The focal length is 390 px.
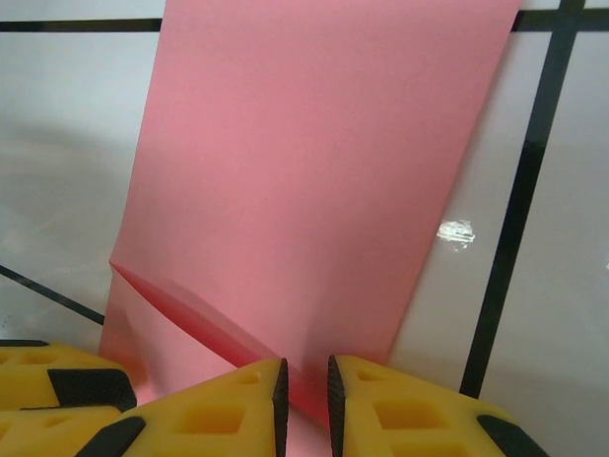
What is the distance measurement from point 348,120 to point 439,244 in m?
0.036

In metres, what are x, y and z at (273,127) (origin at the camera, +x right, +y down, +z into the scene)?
(-0.008, -0.026, 0.101)

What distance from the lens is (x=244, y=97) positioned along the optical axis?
0.343 feet

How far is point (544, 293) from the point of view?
7.7 centimetres

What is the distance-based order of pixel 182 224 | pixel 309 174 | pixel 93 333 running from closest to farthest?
pixel 309 174 → pixel 182 224 → pixel 93 333

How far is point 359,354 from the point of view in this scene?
0.095 m

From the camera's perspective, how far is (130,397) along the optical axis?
11.9 centimetres

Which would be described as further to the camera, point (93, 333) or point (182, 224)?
point (93, 333)

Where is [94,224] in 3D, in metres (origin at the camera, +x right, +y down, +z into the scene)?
(-0.075, -0.002, 0.137)

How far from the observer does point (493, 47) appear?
0.255ft

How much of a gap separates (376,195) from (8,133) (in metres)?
0.157

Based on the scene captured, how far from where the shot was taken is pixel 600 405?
0.241ft

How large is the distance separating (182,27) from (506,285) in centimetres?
10.9

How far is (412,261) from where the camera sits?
3.45 inches

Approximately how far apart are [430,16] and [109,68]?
0.334 ft

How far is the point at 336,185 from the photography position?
0.311 feet

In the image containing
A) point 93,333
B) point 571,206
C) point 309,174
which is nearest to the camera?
point 571,206

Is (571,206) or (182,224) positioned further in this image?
(182,224)

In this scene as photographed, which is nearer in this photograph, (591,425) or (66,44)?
(591,425)

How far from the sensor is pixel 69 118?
139 mm

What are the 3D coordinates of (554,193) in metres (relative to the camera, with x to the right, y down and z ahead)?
(0.048, -0.007, 0.075)

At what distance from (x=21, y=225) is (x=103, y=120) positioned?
66mm

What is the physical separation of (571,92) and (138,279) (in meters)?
0.126
